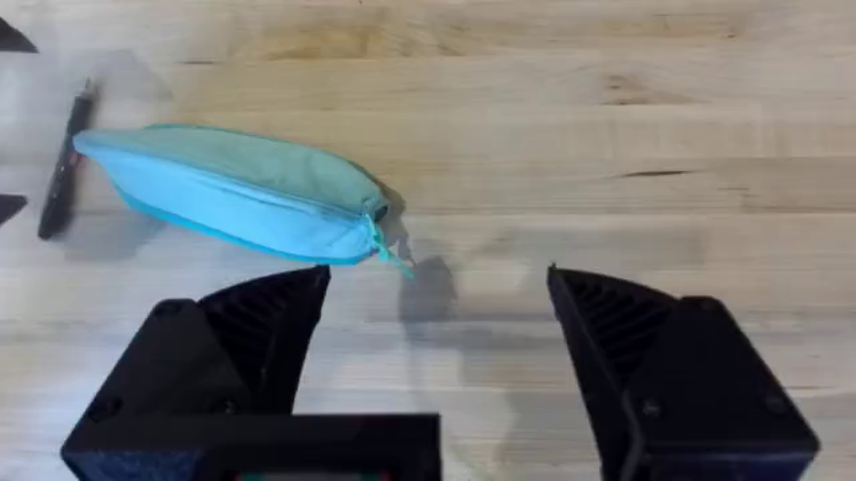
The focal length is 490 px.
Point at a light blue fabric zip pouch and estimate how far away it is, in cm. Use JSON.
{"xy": [254, 189], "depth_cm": 32.5}
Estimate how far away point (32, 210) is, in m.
0.43
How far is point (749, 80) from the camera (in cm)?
40.3
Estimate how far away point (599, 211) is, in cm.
40.4
